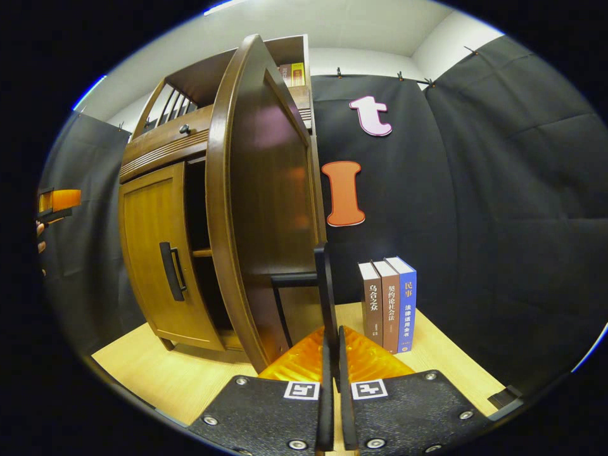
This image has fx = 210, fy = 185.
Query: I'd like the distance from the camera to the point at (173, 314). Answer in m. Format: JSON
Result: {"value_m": 0.389}
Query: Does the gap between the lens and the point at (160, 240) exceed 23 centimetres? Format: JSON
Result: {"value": true}
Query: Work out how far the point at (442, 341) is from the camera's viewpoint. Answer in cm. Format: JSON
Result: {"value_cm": 35.7}
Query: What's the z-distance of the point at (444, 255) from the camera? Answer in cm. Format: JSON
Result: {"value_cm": 74.7}
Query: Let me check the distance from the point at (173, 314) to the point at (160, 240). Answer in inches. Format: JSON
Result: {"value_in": 8.3}
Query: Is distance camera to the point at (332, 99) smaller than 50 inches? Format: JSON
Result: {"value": true}
